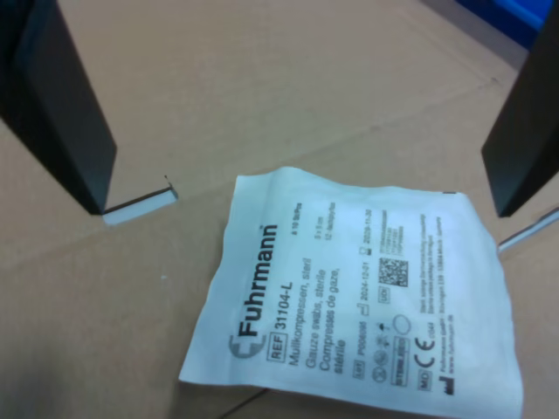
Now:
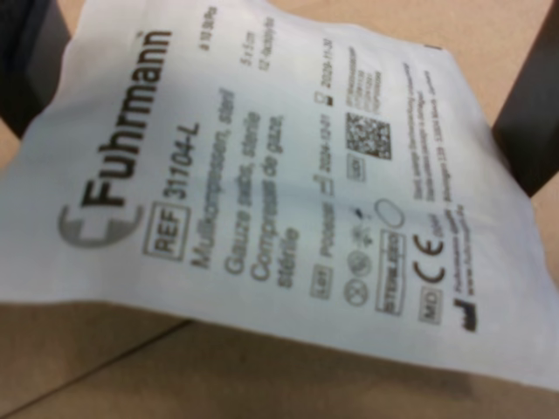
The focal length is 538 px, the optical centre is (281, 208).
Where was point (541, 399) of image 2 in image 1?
out of view
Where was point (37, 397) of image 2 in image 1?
out of view
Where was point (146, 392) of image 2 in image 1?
out of view
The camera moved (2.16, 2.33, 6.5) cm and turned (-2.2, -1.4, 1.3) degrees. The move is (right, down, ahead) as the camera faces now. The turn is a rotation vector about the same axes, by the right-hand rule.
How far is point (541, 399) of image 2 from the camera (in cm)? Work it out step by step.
In image 1: out of view, so can't triangulate
Depth ≈ 9.3 cm
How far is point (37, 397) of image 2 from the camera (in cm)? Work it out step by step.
In image 1: out of view, so can't triangulate
Depth ≈ 8.7 cm
